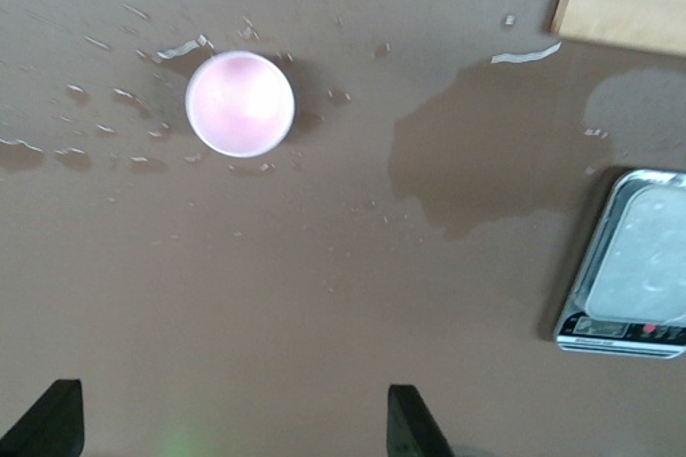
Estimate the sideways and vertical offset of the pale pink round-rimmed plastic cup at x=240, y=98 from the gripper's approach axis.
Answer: left 1.4 centimeters and up 13.6 centimeters
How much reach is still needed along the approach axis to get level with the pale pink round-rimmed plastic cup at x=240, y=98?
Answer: 27.7 centimeters
